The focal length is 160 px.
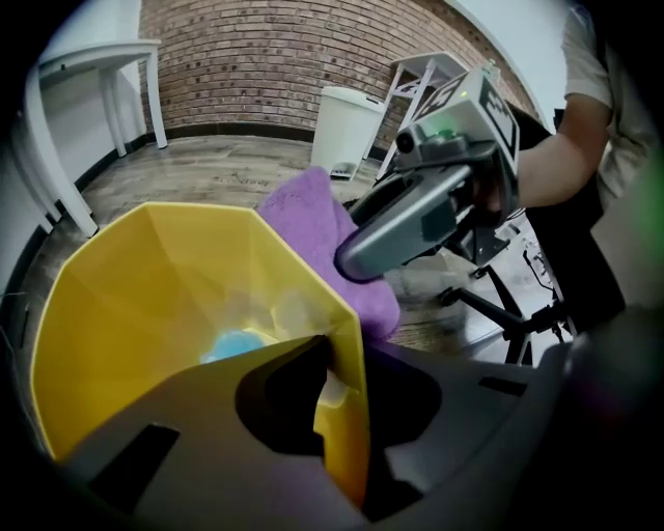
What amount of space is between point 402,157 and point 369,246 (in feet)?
0.347

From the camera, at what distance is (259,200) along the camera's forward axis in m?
0.525

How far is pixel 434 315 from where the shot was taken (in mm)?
437

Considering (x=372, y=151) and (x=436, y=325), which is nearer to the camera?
(x=436, y=325)

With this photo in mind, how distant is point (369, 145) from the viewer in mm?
1015

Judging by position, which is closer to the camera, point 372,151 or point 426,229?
point 426,229

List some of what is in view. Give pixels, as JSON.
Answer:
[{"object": "yellow wall", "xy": [156, 302]}]

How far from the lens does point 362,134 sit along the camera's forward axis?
55.5cm

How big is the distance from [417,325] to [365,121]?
30.16 inches

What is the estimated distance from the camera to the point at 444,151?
8.2 cm

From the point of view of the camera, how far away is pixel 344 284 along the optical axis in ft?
0.313

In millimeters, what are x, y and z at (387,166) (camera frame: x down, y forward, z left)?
(-552, 804, -321)

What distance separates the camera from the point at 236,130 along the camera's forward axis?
0.846 meters

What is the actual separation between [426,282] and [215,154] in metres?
1.226

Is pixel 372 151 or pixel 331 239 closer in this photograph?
pixel 331 239

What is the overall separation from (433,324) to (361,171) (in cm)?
91.7

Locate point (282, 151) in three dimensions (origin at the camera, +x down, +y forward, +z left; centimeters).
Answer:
(-66.8, 82.1, 30.3)

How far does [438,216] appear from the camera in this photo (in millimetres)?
76
